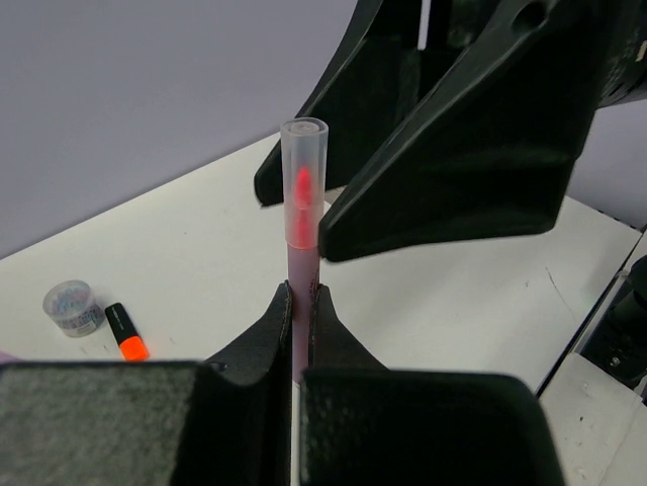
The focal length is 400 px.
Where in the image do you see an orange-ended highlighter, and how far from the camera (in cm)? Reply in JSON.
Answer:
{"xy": [125, 332], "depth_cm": 53.0}

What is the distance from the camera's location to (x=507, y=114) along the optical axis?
0.351ft

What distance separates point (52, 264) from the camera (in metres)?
0.622

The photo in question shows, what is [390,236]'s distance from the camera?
11.3cm

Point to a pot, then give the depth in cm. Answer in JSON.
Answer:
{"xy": [74, 307], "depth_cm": 51.6}

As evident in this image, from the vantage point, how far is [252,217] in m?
0.711

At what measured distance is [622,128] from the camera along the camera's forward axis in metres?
0.691

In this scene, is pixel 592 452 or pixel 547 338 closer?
pixel 592 452

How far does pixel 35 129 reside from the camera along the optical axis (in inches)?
22.42

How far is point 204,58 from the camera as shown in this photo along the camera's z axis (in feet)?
2.277

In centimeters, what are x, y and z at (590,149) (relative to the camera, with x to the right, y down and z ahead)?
(51.0, -18.2, 74.2)

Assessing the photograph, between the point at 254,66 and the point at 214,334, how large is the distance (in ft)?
1.726

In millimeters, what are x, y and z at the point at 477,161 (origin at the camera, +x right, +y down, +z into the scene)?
(44, -24, 112)

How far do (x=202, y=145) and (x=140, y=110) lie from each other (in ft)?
0.479

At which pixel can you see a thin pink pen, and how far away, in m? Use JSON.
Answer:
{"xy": [302, 243], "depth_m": 0.121}

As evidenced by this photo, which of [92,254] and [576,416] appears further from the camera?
[92,254]

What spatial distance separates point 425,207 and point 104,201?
2.399 ft

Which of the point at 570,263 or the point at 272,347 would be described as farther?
the point at 570,263

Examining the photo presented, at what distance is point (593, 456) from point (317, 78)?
0.845 meters

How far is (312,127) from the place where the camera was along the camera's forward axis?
0.102 metres
